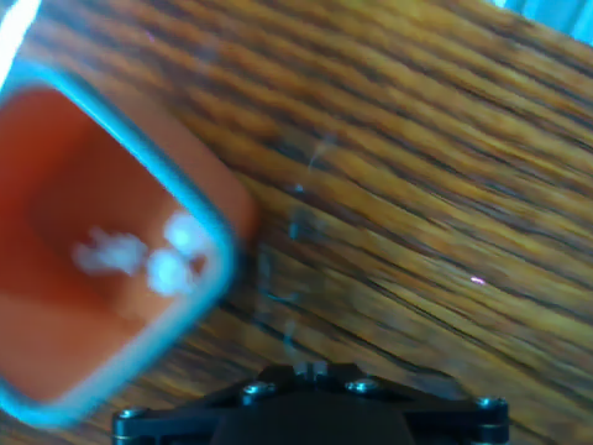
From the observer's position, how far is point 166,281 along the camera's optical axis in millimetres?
382

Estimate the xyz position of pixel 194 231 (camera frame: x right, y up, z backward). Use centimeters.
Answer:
(-6.8, -0.6, -37.5)

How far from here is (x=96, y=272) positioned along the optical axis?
1.269 feet

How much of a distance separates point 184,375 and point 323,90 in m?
0.216

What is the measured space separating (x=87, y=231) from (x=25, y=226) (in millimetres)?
41

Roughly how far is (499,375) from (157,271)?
23.9cm

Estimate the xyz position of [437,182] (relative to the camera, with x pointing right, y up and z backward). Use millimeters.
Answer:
(91, 26, -355)

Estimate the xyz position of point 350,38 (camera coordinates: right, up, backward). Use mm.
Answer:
(34, 116, -350)

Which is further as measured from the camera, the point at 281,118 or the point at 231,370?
the point at 231,370

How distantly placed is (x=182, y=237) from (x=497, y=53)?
23.4 centimetres

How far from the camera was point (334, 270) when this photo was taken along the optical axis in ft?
1.218

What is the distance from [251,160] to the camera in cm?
36.7

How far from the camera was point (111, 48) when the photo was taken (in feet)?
1.203

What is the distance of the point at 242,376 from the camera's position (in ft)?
1.276

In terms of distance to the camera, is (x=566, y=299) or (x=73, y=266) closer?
(x=566, y=299)

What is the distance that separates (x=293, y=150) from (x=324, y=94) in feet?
0.133

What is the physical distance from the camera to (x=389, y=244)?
0.364 meters

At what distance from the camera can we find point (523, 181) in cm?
34.9

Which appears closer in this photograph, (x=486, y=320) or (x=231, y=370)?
(x=486, y=320)

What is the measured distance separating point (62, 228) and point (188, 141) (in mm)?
108

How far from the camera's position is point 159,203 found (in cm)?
37.6
